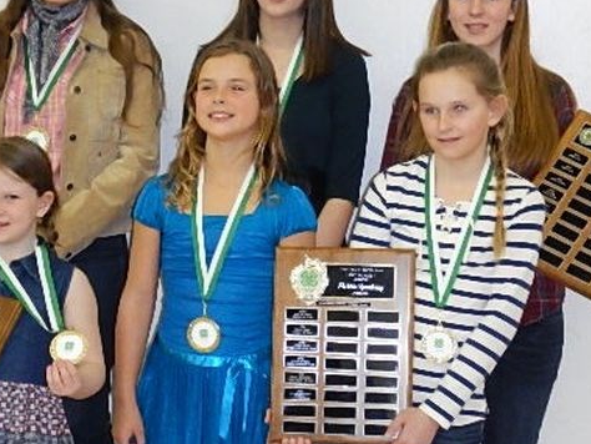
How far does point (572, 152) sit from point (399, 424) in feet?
2.55

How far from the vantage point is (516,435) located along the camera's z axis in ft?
9.07

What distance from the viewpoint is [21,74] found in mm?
2849

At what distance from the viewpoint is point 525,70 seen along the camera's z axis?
8.86ft

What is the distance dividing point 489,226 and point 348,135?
528 millimetres

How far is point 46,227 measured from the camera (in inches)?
101

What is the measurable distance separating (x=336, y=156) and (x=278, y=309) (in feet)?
1.80

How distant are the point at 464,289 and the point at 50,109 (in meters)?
1.14

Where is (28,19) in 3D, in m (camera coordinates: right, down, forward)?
(-0.68, -0.51, 2.89)

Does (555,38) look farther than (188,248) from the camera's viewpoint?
Yes

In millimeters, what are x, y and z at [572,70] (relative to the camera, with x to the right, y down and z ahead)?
(784, -428, 3228)

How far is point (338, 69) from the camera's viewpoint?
2802 mm

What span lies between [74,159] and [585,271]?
1258 mm

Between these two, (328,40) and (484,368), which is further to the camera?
(328,40)

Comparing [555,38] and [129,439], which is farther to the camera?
[555,38]

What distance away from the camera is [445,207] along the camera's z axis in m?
2.42

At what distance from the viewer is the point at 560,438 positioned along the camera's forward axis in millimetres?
3353

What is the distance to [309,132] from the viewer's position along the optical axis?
9.09 ft

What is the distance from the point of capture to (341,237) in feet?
9.06

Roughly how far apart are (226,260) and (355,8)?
111cm

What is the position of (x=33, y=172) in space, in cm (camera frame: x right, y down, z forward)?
(-56, -10, 242)
